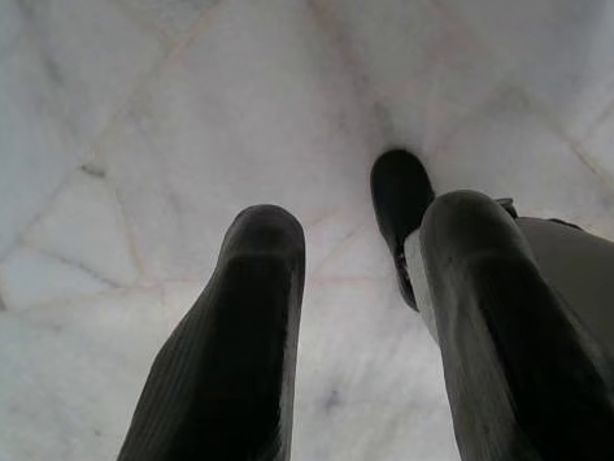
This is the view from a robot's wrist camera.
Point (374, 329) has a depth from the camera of 66.7 cm.
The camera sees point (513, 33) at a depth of 59.2 cm.
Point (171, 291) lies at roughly 69.0 cm from the camera.
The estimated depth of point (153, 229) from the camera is 67.4 cm.
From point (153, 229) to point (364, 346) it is 30.4 cm.
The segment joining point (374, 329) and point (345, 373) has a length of 7.0 cm.
